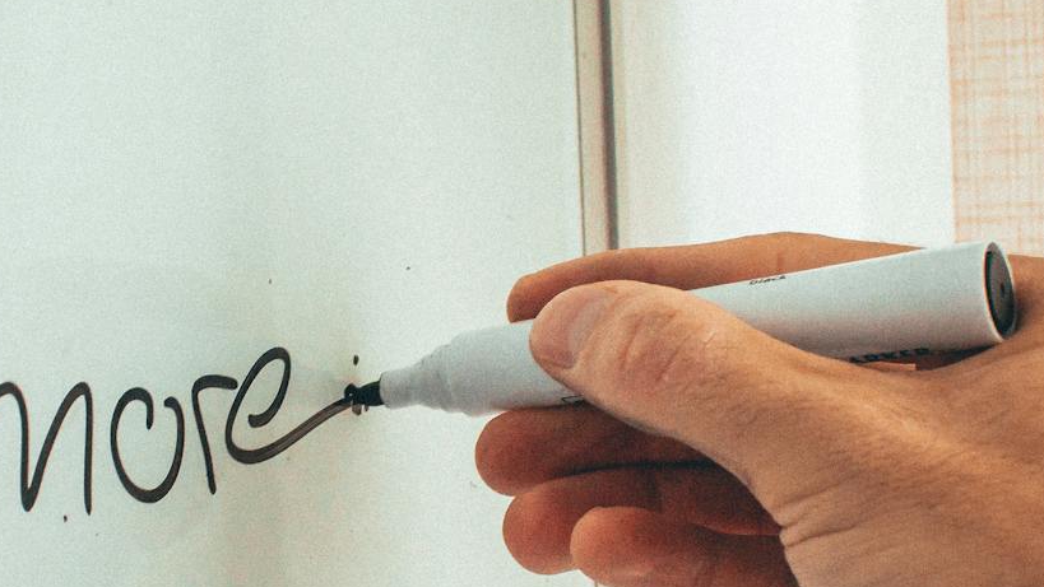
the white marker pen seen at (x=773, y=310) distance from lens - 25.8 cm
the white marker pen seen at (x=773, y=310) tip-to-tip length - 11.8 cm
